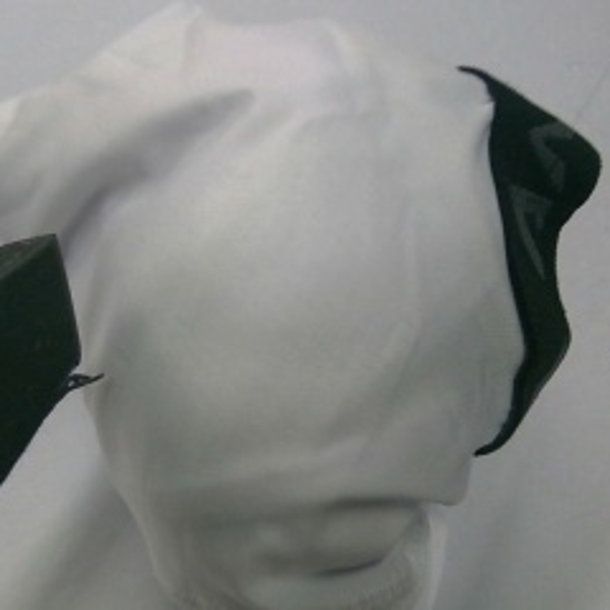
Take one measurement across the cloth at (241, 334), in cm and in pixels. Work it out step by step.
True size ≈ 7.9 cm
Edge pixels: (90, 408), (497, 211)
Size in pixels = sqrt((497 - 90)^2 + (408 - 211)^2) = 452 px
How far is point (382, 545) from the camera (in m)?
0.09
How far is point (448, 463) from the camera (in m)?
0.09
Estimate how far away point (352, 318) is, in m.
0.09
